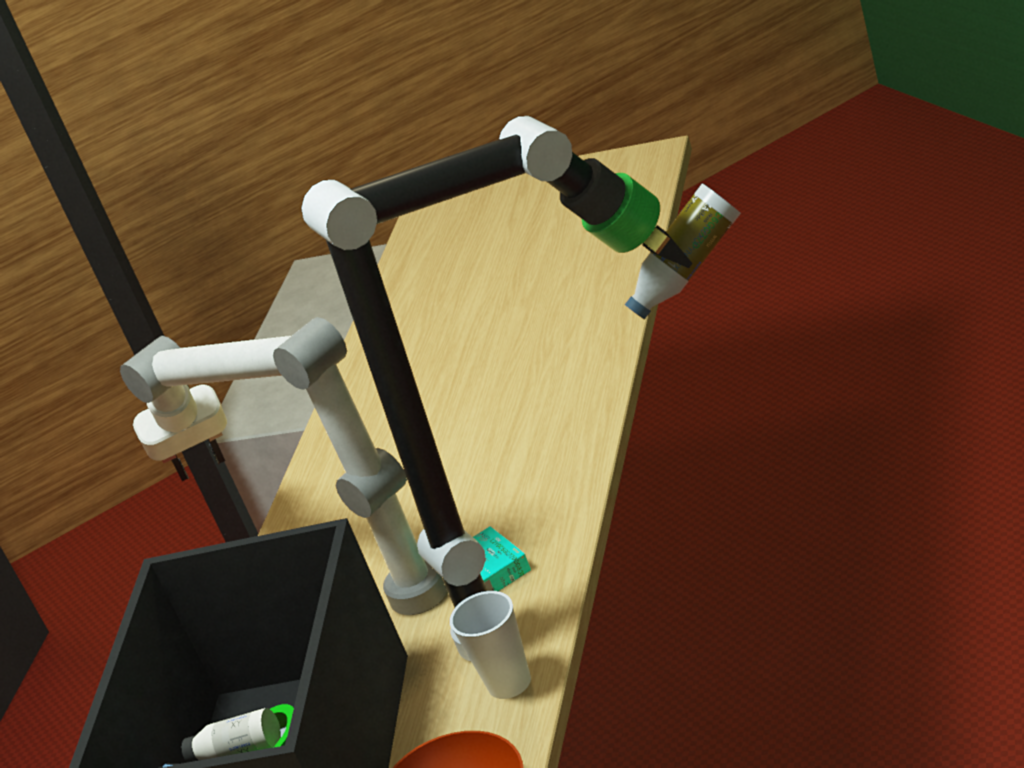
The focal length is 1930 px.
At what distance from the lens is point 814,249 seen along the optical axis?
15.133 ft

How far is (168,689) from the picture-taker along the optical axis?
7.432ft

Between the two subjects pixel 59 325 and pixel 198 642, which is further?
pixel 59 325

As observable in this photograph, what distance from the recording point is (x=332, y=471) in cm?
275.3

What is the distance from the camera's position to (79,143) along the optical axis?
4.25 meters

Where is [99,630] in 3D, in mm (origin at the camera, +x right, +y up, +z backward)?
(-900, -538, -4202)

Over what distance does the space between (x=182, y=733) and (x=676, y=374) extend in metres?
2.25

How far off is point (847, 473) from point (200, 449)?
1.29m

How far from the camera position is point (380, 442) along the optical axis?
9.114 feet

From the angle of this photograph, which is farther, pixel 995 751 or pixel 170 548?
pixel 170 548

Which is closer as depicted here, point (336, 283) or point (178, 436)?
point (178, 436)

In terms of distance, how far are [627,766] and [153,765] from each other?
53.42 inches

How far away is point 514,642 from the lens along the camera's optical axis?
220.3 centimetres

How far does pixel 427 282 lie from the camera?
313.4 centimetres

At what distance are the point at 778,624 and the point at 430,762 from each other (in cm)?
153.4

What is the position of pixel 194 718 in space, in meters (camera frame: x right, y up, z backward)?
(-0.382, -0.403, -2.319)

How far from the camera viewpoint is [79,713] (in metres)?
3.98
